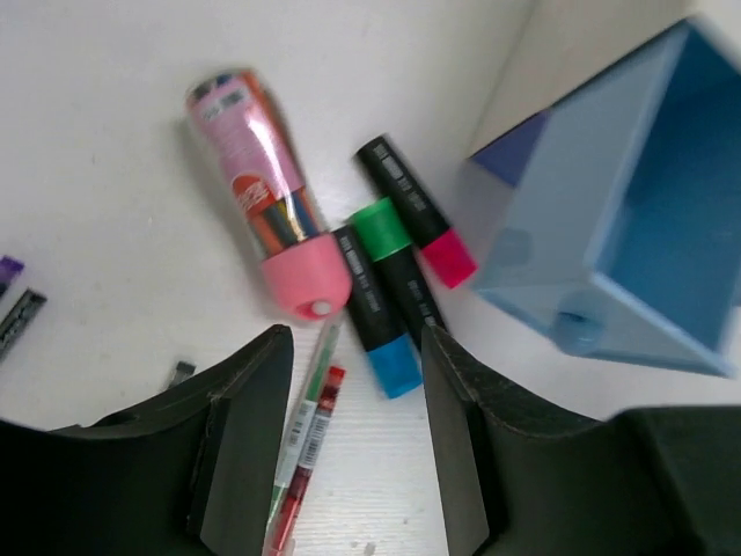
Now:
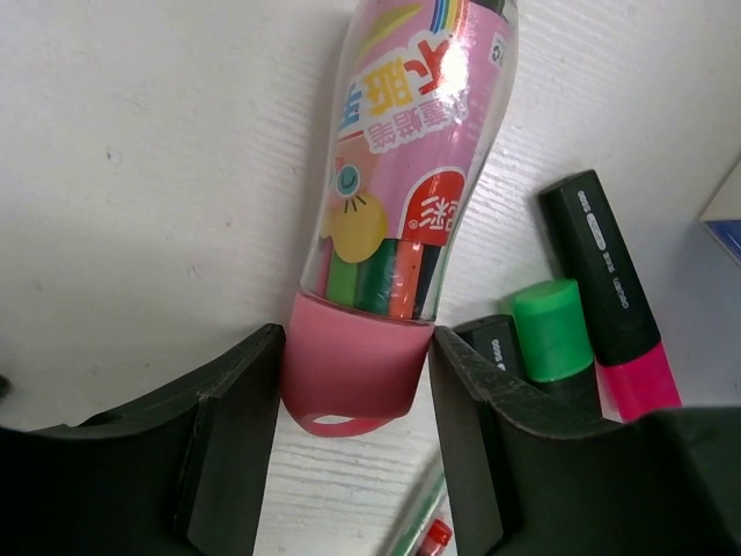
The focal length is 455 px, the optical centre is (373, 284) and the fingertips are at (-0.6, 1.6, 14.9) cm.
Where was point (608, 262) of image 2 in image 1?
[404, 184]
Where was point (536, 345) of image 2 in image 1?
[372, 239]
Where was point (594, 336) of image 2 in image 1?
[410, 230]
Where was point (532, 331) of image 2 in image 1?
[366, 230]
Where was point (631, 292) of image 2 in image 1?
[426, 198]
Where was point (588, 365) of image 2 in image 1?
[408, 245]
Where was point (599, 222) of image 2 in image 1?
[396, 161]
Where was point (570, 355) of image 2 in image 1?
[393, 239]
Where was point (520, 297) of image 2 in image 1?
[356, 214]
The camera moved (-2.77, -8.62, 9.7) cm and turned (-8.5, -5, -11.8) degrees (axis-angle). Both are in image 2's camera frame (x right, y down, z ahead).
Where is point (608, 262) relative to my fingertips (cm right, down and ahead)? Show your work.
In image 1: (404, 184)
Lens distortion: small
Without the rotation = (404, 184) rotated by (8.5, 5, 11.8) degrees = (475, 122)
Parallax in y = 122 - 262 = -140 px
Pixels from centre = 122 - 284 = -162 px
Depth = (focal length × move down - pixels from centre × move ahead) / parallax = (455 × (-8.62) - (-162) × 9.7) / (-140) = (-3922.1 - (-1571.4)) / (-140) = -2350.7 / (-140) = 16.8 cm
Right of the camera = (x - centre x) × depth / focal length = (608 - 373) × 16.8 / 455 = 8.7 cm
Down from the camera = (y - centre y) × depth / focal length = (262 - 284) × 16.8 / 455 = -0.8 cm
From the fingertips = (right, down, depth) - fingertips = (8.7, -0.8, 16.8) - (-0.6, 1.6, 14.9) = (9.3, -2.4, 1.9) cm
Is that point where the fingertips would close? no
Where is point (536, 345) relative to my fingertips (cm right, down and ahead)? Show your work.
In image 1: (372, 239)
Lens distortion: small
Without the rotation = (372, 239) rotated by (8.5, 5, 11.8) degrees = (429, 174)
Parallax in y = 174 - 345 = -171 px
Pixels from centre = 174 - 284 = -110 px
Depth = (focal length × move down - pixels from centre × move ahead) / parallax = (455 × (-8.62) - (-110) × 9.7) / (-171) = (-3922.1 - (-1067)) / (-171) = -2855.1 / (-171) = 16.7 cm
Right of the camera = (x - centre x) × depth / focal length = (536 - 373) × 16.7 / 455 = 6.0 cm
Down from the camera = (y - centre y) × depth / focal length = (345 - 284) × 16.7 / 455 = 2.2 cm
From the fingertips = (right, down, depth) - fingertips = (6.0, 2.2, 16.7) - (-0.6, 1.6, 14.9) = (6.6, 0.6, 1.8) cm
Is that point where the fingertips would close? no
